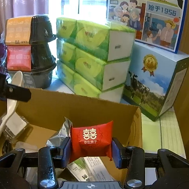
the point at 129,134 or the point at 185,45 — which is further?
the point at 185,45

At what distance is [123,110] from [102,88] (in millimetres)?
108

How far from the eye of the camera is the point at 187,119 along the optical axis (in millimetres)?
618

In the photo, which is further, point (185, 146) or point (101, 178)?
point (185, 146)

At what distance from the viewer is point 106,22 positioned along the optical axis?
0.33 meters

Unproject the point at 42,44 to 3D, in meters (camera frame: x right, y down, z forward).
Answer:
(-0.165, -0.160, 0.434)

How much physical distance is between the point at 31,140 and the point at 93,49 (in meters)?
0.27

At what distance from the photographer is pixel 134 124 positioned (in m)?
0.26

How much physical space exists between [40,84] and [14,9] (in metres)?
1.22

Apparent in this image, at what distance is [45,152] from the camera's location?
3.32 inches

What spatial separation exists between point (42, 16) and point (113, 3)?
0.709ft

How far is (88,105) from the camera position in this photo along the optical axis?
0.30m

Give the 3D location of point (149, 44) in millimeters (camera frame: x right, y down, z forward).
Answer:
(154, -143, 380)

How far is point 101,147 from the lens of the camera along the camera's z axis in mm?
127

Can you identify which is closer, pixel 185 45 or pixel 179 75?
pixel 179 75

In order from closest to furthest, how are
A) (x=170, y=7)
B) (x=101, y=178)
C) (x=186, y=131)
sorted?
(x=101, y=178)
(x=170, y=7)
(x=186, y=131)

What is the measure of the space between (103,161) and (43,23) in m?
0.42

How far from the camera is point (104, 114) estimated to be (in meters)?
0.30

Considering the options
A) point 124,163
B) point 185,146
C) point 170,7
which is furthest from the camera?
point 185,146

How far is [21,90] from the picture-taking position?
16.6 centimetres

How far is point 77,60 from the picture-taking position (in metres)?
0.43

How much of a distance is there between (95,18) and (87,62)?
131 millimetres

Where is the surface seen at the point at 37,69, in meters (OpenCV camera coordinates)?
(-0.184, -0.084, 0.452)
